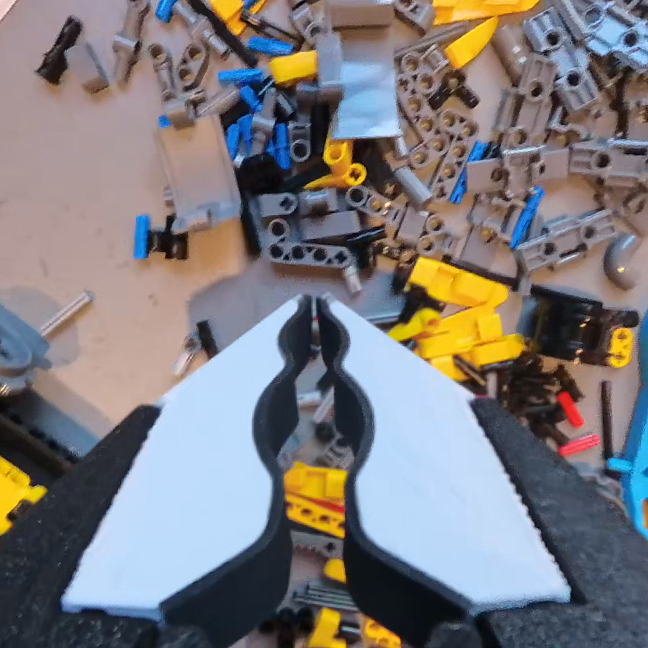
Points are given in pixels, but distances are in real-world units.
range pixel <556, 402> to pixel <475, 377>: 3.6 cm
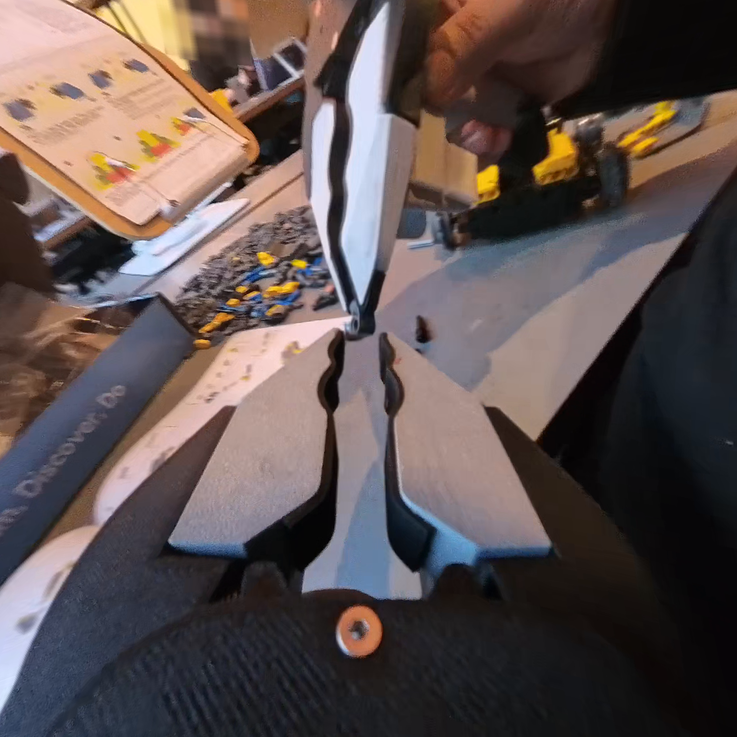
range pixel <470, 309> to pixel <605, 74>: 13.1 cm
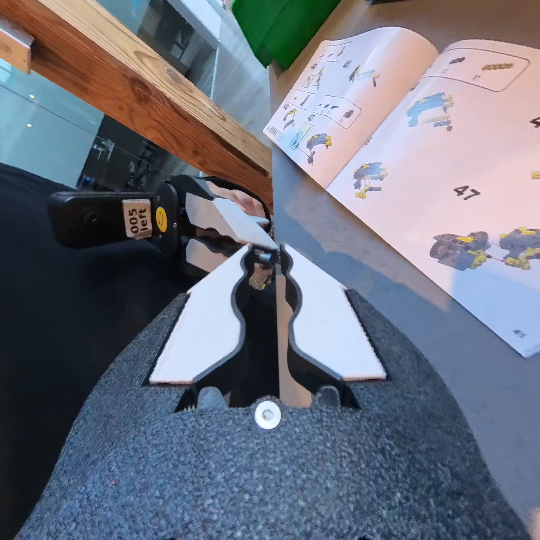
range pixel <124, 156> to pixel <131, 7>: 196.8 cm
